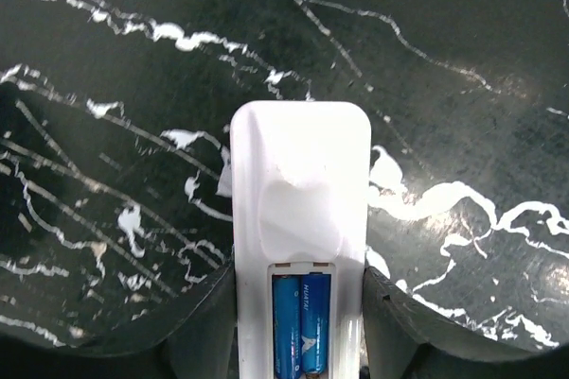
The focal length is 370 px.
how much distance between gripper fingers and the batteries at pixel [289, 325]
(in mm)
22
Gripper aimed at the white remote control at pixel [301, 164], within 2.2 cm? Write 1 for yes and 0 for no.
0
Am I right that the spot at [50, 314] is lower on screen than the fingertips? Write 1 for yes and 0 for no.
1
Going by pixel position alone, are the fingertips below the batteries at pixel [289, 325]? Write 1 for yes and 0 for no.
0
